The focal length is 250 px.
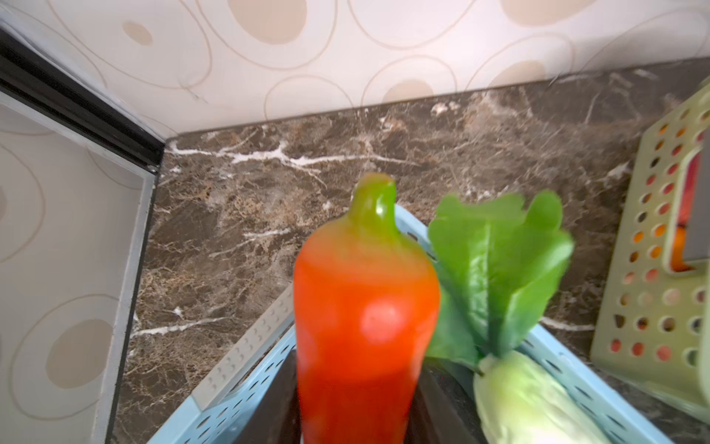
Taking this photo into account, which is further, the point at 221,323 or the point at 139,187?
the point at 139,187

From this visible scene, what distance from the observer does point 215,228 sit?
0.814 ft

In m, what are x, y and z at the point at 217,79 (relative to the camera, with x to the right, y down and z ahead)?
(-0.131, -0.131, 0.243)

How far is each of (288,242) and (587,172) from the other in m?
0.268

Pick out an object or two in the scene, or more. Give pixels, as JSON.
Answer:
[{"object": "pepper", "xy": [365, 315]}, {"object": "leafy stalk", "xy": [496, 269]}]

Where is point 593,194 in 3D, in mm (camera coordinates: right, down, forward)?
(201, -22, 206)

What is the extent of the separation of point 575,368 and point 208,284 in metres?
0.263

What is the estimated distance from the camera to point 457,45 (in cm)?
22.4

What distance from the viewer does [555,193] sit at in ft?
0.690

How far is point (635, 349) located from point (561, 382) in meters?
0.071

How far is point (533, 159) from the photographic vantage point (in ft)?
0.727

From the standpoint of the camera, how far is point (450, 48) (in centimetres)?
22.7

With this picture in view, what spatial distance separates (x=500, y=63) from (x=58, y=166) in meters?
0.440

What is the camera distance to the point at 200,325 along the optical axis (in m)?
0.223

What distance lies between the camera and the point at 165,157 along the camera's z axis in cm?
28.2

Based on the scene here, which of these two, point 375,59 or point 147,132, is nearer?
point 375,59

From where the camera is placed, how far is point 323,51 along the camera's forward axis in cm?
22.4
